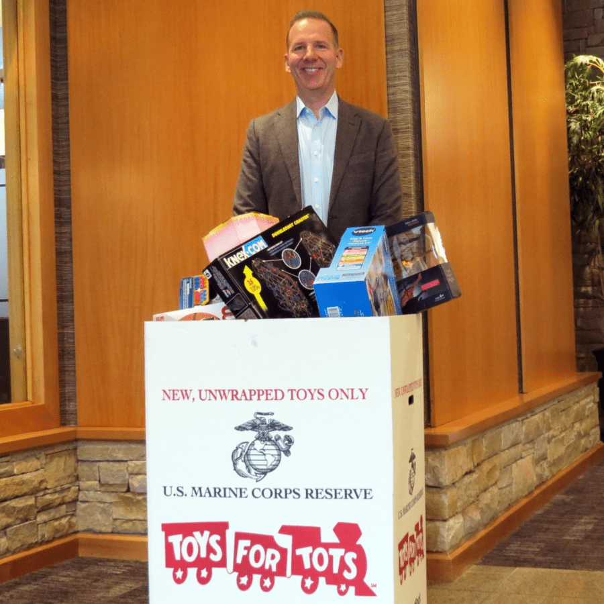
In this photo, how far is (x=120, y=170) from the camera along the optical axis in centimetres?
330

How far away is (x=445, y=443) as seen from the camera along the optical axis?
2904mm

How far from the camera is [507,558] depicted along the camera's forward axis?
318 centimetres

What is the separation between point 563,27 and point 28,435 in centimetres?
494

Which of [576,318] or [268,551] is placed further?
[576,318]

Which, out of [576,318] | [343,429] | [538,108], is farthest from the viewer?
[576,318]

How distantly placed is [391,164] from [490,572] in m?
1.47

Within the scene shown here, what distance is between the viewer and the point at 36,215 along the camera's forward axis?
3266 mm

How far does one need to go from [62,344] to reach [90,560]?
2.68 feet

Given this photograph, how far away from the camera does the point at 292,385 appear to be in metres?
1.55

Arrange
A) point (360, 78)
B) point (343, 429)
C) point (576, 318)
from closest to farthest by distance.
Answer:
point (343, 429), point (360, 78), point (576, 318)

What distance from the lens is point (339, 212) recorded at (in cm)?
252

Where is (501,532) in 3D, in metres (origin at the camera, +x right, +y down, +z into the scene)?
(0.80, 0.92, 3.45)

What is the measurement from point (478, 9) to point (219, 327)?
263 centimetres

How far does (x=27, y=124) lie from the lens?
329 centimetres

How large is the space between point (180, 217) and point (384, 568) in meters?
1.99

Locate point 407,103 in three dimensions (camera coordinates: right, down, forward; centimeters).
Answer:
(36, -67, 293)

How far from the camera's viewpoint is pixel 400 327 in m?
1.58

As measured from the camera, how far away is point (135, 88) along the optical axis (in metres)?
3.28

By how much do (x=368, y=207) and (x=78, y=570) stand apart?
1665 mm

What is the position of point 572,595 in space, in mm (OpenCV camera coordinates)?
(851, 923, 2715)

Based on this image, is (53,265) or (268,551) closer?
(268,551)

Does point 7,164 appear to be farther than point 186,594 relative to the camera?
Yes
